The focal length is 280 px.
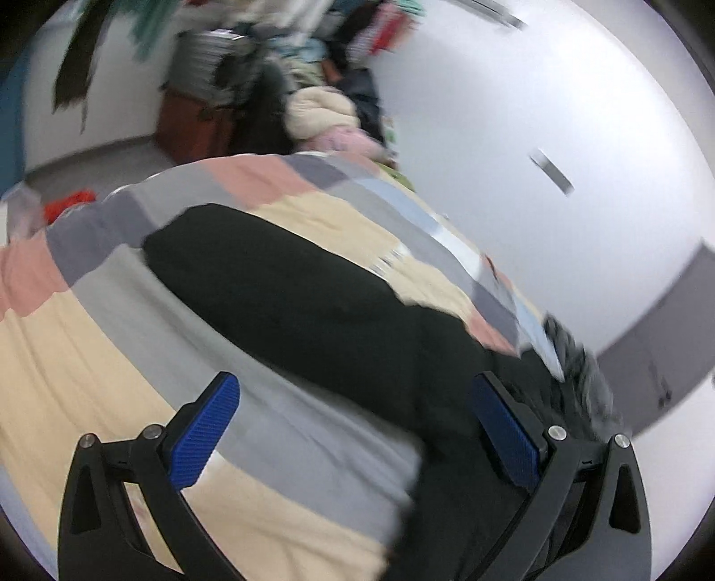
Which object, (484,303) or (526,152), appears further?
(526,152)

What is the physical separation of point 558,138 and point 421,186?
102.1 cm

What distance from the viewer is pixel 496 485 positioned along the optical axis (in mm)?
253

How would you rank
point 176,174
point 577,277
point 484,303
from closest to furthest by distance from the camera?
point 176,174 → point 484,303 → point 577,277

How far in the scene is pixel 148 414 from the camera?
170 millimetres

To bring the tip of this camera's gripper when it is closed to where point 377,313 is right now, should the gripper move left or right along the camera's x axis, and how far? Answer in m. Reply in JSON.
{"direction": "right", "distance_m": 0.025}

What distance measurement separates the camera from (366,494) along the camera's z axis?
222mm

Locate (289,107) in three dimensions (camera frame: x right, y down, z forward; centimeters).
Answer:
(-36.0, -104.0, 123.6)

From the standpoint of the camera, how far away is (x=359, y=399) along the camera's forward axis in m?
0.256

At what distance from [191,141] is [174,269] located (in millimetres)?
1349

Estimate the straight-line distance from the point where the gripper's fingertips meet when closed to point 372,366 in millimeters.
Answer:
138

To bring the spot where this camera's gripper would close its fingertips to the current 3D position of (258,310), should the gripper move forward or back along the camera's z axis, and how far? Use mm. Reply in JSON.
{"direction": "forward", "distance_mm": 121}

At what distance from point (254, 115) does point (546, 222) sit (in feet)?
6.156

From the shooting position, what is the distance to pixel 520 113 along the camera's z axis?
1182 mm

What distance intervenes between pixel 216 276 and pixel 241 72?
1320 mm

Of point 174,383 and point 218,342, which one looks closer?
point 174,383

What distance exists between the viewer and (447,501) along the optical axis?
22.2cm

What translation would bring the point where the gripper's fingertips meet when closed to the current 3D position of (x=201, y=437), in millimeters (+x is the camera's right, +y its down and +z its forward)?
(-51, 13, -57)

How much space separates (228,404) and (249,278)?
0.185m

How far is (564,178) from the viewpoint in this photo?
1.237m

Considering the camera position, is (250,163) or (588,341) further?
(588,341)

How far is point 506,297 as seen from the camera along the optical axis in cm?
77.3

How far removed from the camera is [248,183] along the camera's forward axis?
0.449 metres

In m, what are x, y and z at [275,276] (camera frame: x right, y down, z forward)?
(-0.080, -0.019, 0.274)

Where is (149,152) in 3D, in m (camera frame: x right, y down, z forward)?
(-1.310, -0.907, 1.210)

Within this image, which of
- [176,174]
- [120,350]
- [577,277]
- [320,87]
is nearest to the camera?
[120,350]
